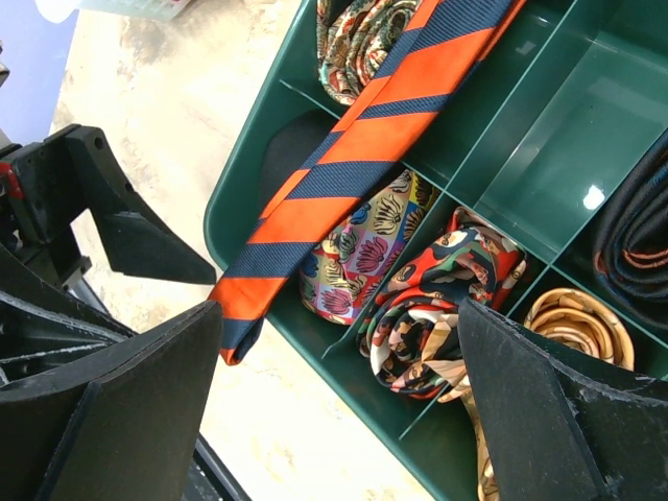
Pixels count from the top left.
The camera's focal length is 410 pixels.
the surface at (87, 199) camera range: 10.0 in
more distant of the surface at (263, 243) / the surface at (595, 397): The surface at (263, 243)
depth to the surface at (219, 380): 15.6 in
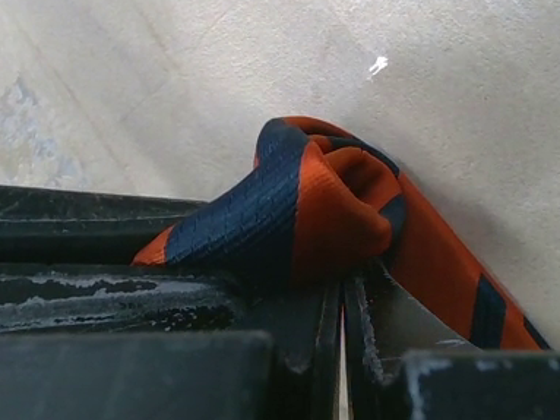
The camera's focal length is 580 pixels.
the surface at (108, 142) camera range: 8.4 in
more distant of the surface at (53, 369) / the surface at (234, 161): The surface at (234, 161)
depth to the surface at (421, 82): 5.4 in
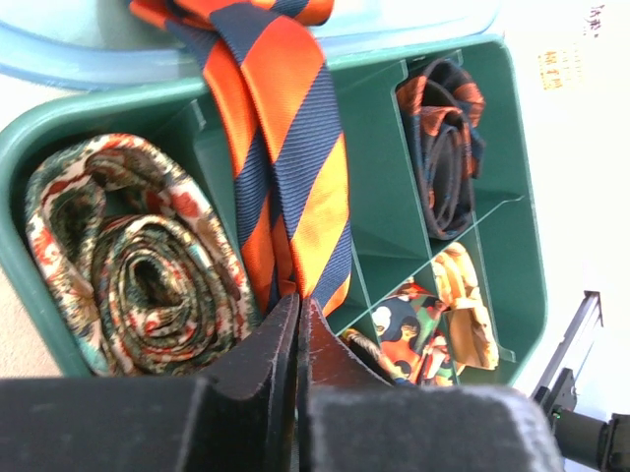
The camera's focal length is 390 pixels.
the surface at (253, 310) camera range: 5.8 in
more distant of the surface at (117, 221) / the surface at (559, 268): The surface at (559, 268)
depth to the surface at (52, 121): 3.7 in
